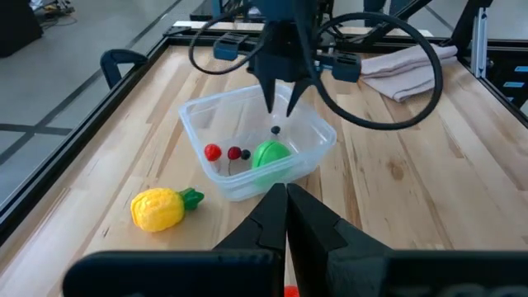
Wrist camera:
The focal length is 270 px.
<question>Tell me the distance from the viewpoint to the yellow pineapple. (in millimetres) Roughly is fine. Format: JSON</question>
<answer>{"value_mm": 290}</answer>
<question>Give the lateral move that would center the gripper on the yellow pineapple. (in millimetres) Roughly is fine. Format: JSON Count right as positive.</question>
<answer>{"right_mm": -125}</answer>
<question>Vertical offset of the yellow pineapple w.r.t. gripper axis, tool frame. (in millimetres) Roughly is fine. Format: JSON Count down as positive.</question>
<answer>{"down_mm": 103}</answer>
